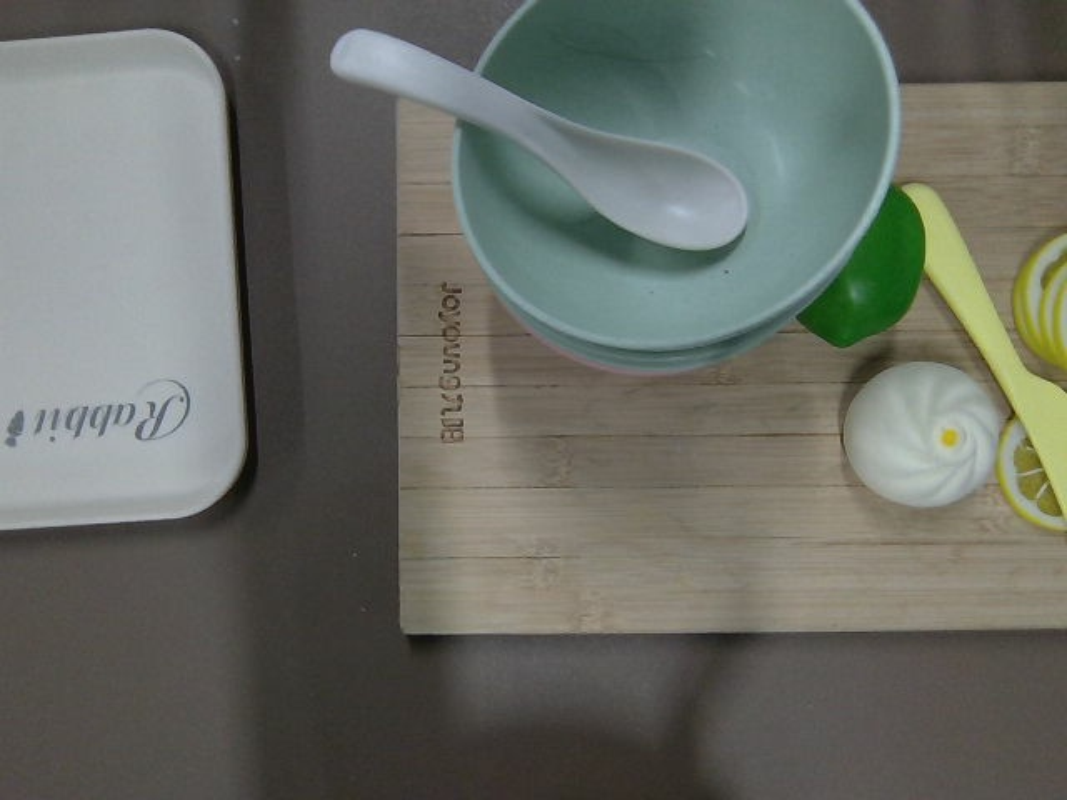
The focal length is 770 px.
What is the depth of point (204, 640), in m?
0.355
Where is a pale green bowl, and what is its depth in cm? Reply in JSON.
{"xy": [801, 250], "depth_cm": 25.3}
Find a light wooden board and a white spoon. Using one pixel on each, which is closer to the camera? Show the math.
Light wooden board: pixel (667, 534), depth ~ 34.1 cm
White spoon: pixel (567, 159), depth ~ 26.7 cm
Depths: 26.7 < 34.1
Answer: white spoon
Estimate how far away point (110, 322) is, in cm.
35.9
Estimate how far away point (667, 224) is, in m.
0.277
